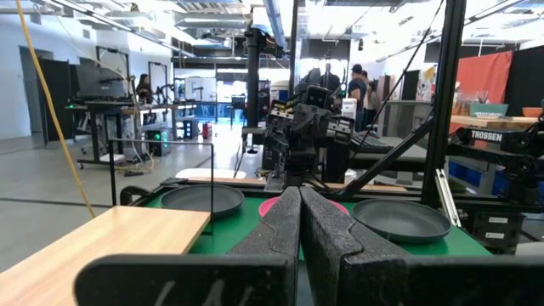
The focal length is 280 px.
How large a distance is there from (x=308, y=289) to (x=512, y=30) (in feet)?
19.07

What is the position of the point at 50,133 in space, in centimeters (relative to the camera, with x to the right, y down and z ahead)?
(-383.6, -37.4, 466.6)

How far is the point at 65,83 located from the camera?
361.7 centimetres

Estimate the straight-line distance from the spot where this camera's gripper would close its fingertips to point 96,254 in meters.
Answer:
0.39

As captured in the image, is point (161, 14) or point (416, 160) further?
point (161, 14)

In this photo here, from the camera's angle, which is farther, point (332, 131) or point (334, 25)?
point (334, 25)

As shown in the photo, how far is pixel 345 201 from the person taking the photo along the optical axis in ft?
2.42

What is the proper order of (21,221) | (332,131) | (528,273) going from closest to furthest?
(528,273) < (332,131) < (21,221)

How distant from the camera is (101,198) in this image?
2799 mm

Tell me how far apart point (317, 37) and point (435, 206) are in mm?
4608

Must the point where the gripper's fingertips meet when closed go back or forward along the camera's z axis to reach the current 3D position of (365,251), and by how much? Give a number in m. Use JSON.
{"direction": "back", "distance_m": 0.051}

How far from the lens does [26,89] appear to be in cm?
496.5

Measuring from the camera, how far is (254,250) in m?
0.06

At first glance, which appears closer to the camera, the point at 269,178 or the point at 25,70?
the point at 269,178

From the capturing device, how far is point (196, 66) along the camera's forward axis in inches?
195.35

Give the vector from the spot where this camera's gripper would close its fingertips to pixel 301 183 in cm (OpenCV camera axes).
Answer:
(6.6, 5.8, 66.5)

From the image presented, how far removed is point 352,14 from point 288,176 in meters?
4.48

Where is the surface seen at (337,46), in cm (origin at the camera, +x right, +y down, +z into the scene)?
(108.6, -189.1, 474.4)

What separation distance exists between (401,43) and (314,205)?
5364mm

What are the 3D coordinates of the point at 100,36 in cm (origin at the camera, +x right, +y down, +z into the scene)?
(-305.0, -210.2, 478.6)

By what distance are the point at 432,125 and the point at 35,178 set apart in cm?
425.5

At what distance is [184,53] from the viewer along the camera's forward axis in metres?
4.88

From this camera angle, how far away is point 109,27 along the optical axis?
4.79 meters

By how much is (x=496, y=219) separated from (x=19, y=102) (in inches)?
264.74

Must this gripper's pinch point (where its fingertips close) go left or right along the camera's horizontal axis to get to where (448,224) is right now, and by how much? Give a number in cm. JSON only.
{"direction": "right", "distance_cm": 34.5}

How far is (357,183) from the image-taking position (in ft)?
2.45

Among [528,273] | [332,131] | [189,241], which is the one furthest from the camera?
[332,131]
